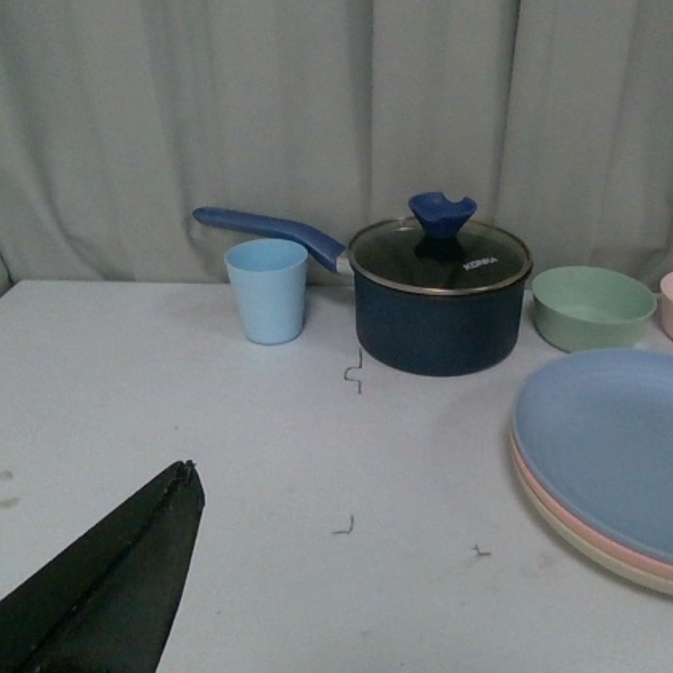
Operator: Measured only along the gripper's pointing direction, how far away from the fingertips is the blue plate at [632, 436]? (Unit: centimeters)
Robot: About 30.8 cm along the axis.
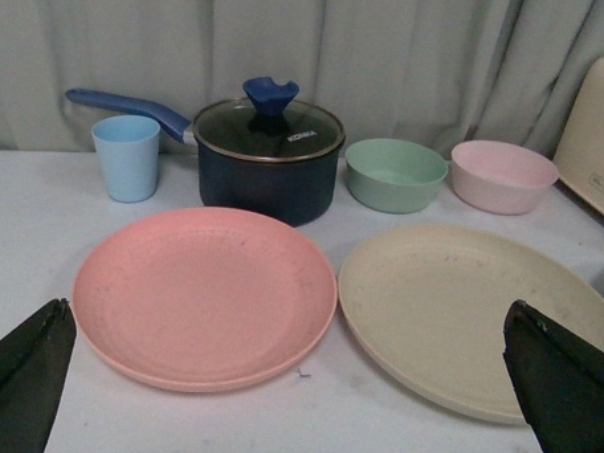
Operator: Measured only along the gripper's pointing direction, how far away from the fingertips is the beige plate at [429, 292]? (Unit: centimeters)
Robot: About 29.5 cm along the axis.
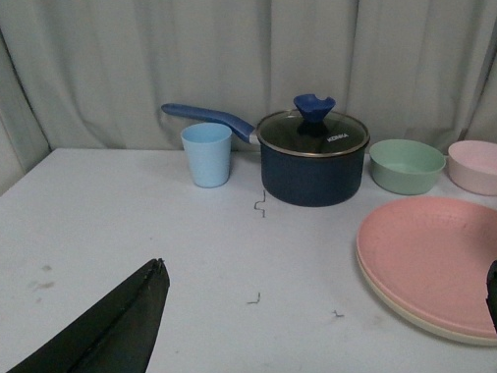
Operator: Measured only along the gripper's pointing direction, how far away from the fingertips is the pink plate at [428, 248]? (Unit: centimeters)
Robot: About 30.0 cm along the axis.
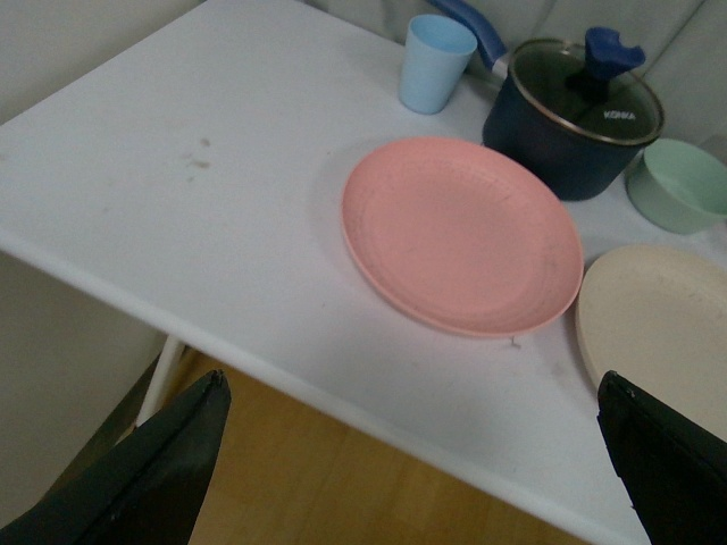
Operator: Measured only along the gripper's pointing direction, how far away from the fingertips is the pink plate at [458, 235]? (Unit: centimeters)
Robot: About 31.6 cm along the axis.
